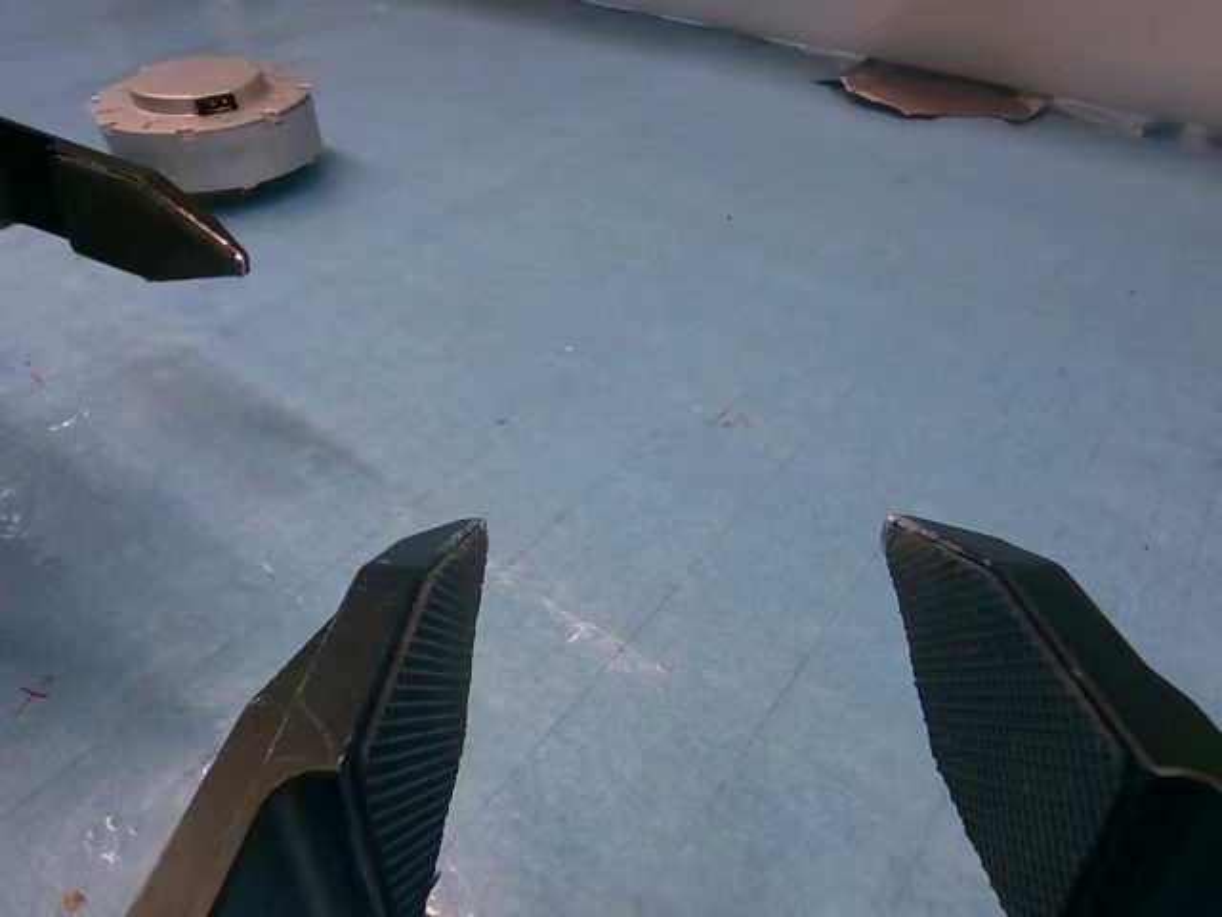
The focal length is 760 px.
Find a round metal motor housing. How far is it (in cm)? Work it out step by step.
Position in the image: (214, 123)
Edge pixels: (106, 140), (313, 110)
Size in the image = sqrt((313 - 106)^2 + (140 - 110)^2) = 209 px
True size: about 8.8 cm
Distance from the camera = focal length * true size / size in the image = 760 * 8.8 / 209 = 32.0 cm
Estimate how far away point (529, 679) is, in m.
0.175
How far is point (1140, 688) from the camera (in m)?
0.065
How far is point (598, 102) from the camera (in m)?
0.447
